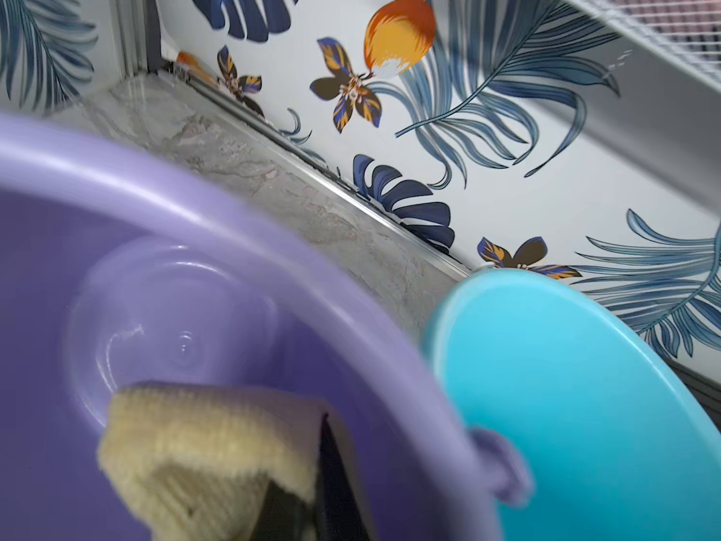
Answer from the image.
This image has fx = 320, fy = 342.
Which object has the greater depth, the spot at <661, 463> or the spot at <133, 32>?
The spot at <133, 32>

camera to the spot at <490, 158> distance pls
439mm

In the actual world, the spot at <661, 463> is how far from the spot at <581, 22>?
346mm

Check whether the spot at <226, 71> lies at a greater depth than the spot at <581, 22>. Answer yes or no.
Yes

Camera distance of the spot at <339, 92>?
448mm

